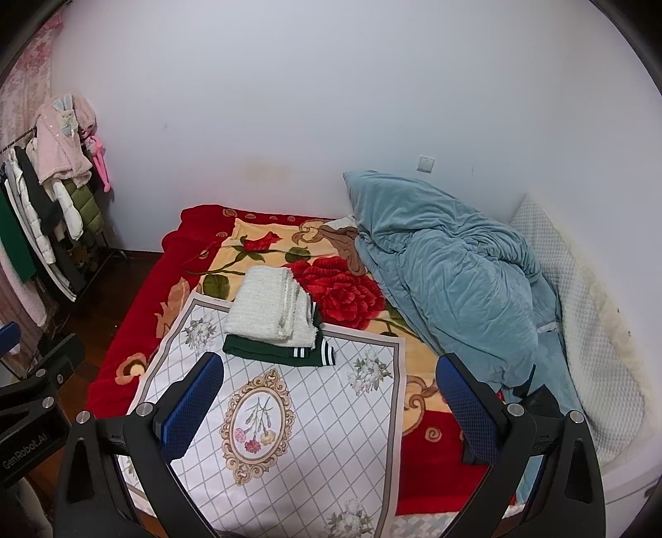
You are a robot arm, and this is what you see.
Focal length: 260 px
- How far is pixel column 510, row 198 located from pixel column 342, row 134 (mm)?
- 1144 millimetres.
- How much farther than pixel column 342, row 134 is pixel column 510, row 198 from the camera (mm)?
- 188 millimetres.
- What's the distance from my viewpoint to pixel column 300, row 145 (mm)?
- 1140 millimetres.
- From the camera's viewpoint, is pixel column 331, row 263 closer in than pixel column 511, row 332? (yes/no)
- No.
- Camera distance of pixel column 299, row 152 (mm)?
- 1169 millimetres.
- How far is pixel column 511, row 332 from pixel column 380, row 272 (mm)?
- 630 millimetres.
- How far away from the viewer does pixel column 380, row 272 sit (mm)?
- 1140 millimetres.
